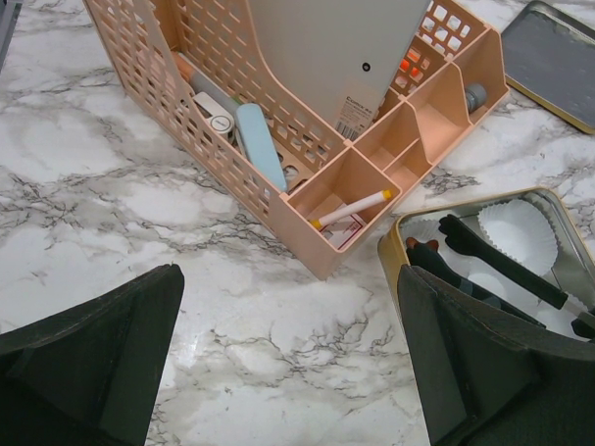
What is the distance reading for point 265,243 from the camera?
1.281ft

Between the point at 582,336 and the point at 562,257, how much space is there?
0.107 metres

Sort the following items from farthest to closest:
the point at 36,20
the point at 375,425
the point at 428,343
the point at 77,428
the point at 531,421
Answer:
the point at 36,20, the point at 375,425, the point at 428,343, the point at 77,428, the point at 531,421

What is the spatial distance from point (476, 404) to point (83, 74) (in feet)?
1.685

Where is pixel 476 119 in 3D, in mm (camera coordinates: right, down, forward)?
(223, -129, 470)

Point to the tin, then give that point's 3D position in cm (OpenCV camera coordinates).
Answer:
(389, 250), at (8.9, 2.6, 36.7)

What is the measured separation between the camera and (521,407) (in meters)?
0.065

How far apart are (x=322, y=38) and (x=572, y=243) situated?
31.5 centimetres

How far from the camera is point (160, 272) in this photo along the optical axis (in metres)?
0.133

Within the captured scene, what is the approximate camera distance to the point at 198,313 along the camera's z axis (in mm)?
358

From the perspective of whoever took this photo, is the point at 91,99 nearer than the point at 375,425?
No

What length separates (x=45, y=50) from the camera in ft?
1.507

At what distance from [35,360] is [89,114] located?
43.0 centimetres

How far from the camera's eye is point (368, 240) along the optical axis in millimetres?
403

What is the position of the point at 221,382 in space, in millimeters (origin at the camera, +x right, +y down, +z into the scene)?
(-67, 140, 336)

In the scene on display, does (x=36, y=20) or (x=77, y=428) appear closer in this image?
(x=77, y=428)

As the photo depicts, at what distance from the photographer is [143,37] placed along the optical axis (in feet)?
1.012

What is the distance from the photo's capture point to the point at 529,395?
63mm
